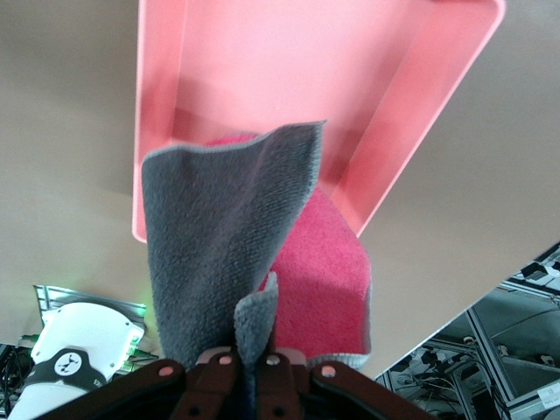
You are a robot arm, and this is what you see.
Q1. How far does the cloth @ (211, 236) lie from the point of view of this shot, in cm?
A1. 18.0 cm

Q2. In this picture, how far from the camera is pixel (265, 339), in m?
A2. 0.126 m

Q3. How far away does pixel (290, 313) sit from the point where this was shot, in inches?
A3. 7.9 in

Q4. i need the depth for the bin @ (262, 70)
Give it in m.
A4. 0.351 m

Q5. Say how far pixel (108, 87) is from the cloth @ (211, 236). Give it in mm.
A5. 284 mm

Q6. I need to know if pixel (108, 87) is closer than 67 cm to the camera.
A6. Yes

